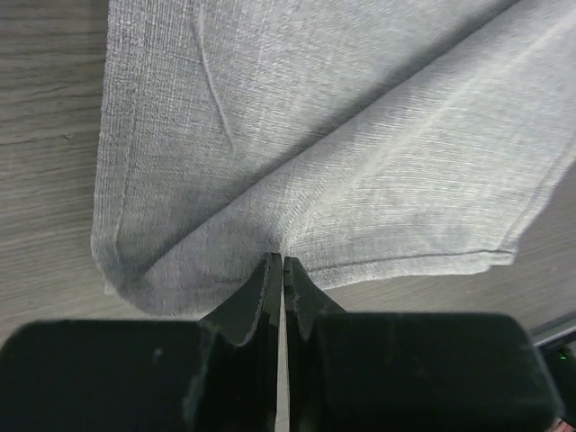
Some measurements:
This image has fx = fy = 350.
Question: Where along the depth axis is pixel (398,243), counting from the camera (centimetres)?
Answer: It's 19.6 cm away.

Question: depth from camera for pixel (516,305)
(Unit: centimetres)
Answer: Pixel (516,305) sits about 32.9 cm away.

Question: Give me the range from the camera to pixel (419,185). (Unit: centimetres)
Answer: Depth: 18.0 cm.

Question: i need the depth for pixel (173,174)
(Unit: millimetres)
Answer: That's 129 mm.

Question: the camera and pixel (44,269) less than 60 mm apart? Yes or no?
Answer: no

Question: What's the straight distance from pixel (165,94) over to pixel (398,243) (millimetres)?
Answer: It comes to 141 mm.

